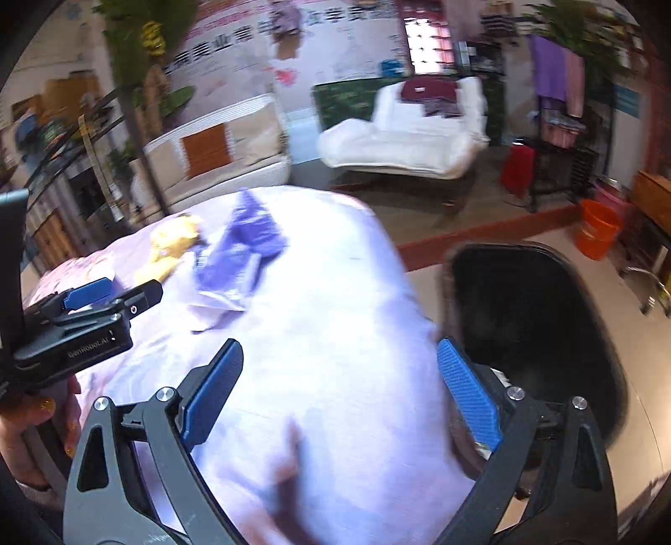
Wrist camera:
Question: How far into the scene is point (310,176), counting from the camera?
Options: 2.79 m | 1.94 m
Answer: 1.94 m

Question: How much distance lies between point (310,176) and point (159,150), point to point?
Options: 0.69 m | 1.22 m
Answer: 1.22 m

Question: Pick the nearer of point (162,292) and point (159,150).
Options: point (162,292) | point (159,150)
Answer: point (162,292)

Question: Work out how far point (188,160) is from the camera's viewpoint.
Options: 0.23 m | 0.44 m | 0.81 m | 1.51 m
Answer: 1.51 m

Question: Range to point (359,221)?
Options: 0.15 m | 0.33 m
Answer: 0.33 m

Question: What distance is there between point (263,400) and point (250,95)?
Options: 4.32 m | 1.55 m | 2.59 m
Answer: 2.59 m

